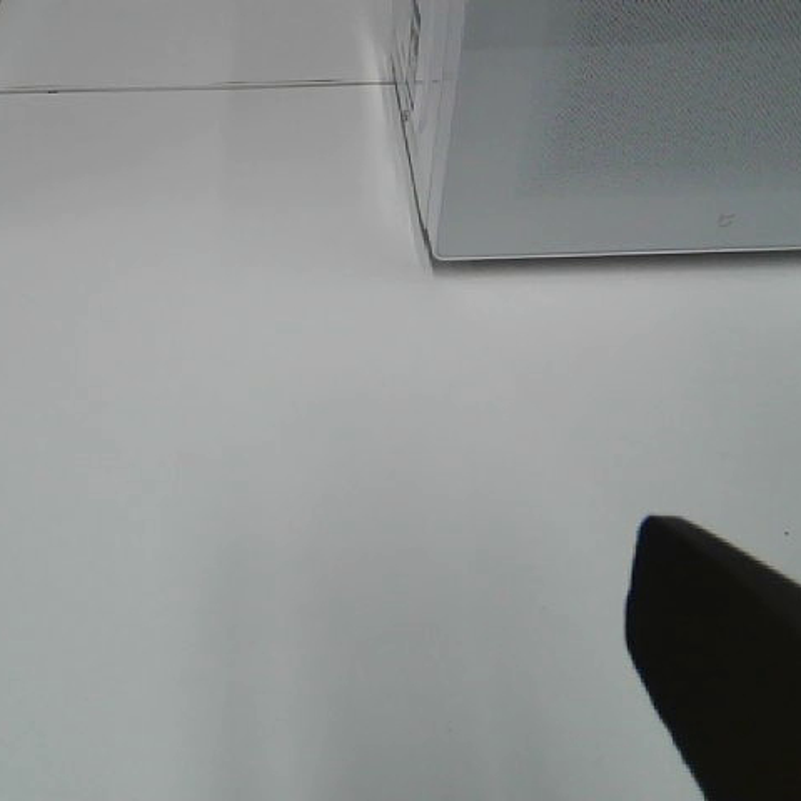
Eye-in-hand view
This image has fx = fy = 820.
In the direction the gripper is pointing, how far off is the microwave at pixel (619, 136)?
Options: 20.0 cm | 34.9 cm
34.9 cm
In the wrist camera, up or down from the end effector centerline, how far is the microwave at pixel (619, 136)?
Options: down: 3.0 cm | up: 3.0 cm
up: 3.0 cm
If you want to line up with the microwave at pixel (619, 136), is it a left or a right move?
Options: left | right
right
